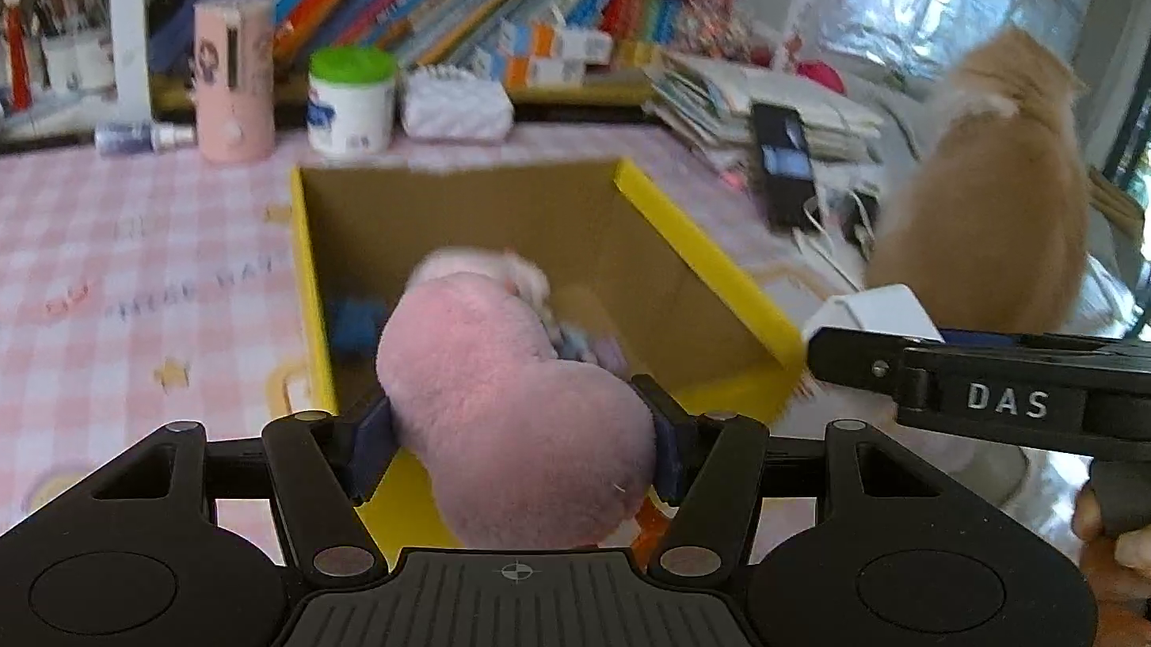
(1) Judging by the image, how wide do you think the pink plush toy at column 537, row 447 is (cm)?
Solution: 4.0 cm
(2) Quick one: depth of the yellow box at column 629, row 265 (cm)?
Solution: 43.0 cm
